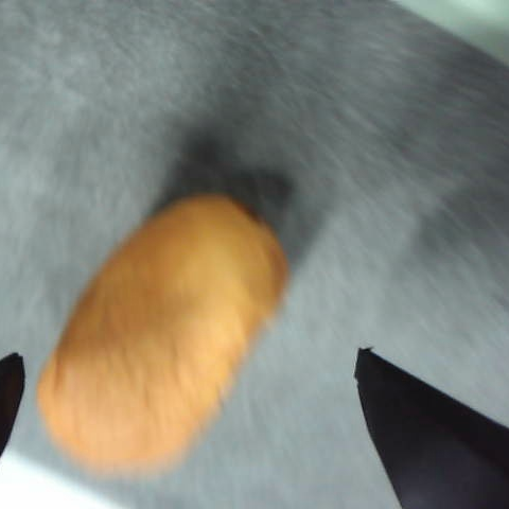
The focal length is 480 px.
Which direction and how far sideways to align the fingertips with the potato seen at x=165, y=330, in cm? Left 0.7cm.
Estimate the camera's range to the potato seen at x=165, y=330. (Unit: cm) 12.2cm.
